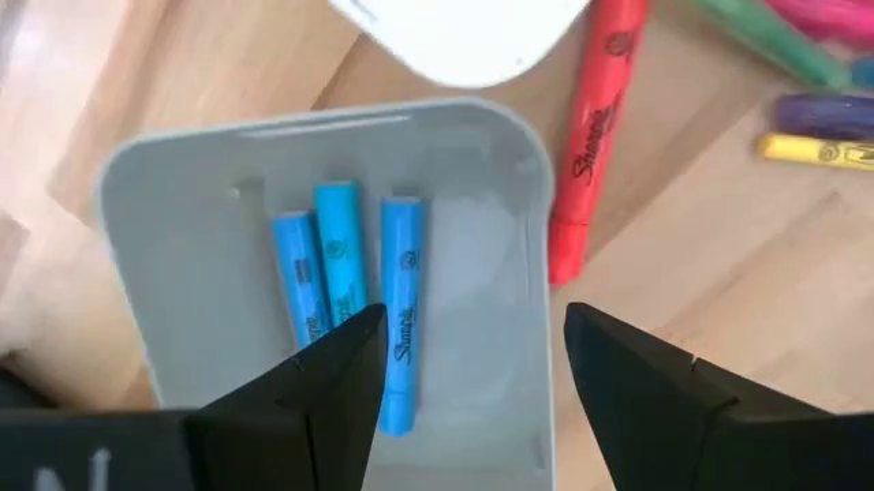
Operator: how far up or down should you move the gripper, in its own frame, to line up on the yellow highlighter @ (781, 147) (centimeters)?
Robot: Move 3.5 cm up.
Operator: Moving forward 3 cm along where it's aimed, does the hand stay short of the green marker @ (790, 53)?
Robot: yes
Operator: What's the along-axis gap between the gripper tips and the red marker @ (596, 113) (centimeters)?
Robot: I'd say 7.5 cm.
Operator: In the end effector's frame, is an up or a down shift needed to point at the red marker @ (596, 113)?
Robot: Move up.
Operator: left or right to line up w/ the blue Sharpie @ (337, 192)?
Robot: Easy: left.
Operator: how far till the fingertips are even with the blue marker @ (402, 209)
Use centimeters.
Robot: Approx. 8.4 cm.
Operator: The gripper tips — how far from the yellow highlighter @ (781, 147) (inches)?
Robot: It measures 5.6 in.
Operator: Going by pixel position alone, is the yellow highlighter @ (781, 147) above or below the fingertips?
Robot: In the picture, the yellow highlighter @ (781, 147) is above the fingertips.
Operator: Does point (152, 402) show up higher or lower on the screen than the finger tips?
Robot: Point (152, 402) is lower in the image.
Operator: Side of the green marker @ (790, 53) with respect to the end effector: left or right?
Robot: Right!
